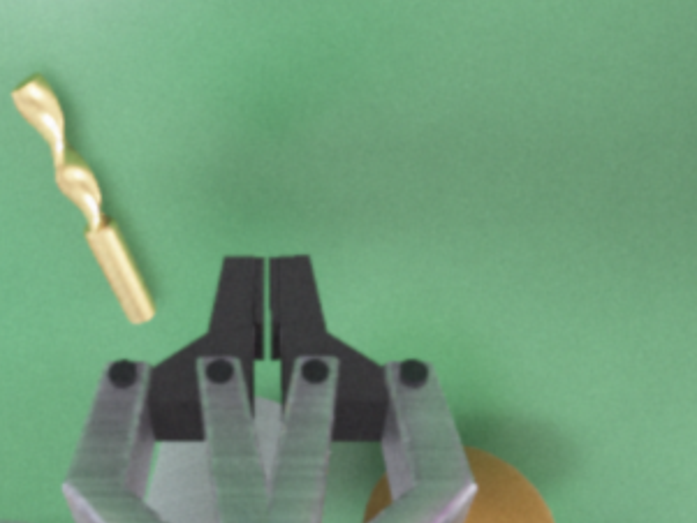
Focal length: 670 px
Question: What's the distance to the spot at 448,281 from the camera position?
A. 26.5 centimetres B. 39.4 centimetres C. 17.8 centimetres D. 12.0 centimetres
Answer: C.

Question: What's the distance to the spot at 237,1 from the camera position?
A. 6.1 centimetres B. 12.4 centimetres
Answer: B.

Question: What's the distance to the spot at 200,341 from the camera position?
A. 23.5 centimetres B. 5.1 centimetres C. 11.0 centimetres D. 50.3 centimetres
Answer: C.

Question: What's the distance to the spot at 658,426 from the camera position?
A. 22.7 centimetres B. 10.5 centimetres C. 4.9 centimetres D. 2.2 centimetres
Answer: A.

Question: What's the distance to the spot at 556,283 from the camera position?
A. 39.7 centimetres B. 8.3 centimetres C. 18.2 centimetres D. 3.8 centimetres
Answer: C.

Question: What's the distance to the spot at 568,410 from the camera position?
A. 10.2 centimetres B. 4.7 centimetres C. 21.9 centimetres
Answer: C.

